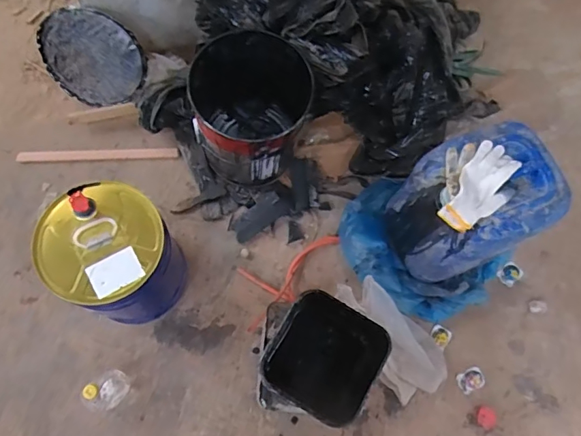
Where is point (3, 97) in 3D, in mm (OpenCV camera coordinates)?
(-873, -368, 1449)

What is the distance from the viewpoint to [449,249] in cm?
107.6

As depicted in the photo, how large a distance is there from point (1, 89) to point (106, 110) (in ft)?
1.140

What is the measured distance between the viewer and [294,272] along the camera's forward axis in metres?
1.313

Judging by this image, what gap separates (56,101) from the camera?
1424mm

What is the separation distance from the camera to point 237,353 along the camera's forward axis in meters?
1.244

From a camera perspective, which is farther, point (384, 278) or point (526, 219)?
point (384, 278)

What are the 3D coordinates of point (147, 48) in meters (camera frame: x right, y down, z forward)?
(-0.439, -0.519, 1.461)

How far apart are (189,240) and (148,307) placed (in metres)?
0.215

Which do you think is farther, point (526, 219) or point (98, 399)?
point (98, 399)

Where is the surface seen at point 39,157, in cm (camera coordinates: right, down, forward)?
(-68.8, -16.7, 130.6)

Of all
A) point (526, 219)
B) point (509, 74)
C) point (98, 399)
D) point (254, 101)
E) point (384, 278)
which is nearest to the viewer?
point (526, 219)

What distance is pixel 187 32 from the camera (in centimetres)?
143.8

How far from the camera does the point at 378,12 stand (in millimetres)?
1266

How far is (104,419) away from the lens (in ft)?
3.784

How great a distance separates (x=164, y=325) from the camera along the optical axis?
1.244 metres

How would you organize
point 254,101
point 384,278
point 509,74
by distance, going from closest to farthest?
point 384,278, point 254,101, point 509,74

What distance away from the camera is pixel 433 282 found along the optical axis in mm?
1279

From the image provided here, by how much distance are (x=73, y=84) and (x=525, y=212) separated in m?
1.264

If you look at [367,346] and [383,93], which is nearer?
[367,346]

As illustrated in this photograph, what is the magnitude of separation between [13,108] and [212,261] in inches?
29.98

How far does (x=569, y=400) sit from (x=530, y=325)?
0.682 ft

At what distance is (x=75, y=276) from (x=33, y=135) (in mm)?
639
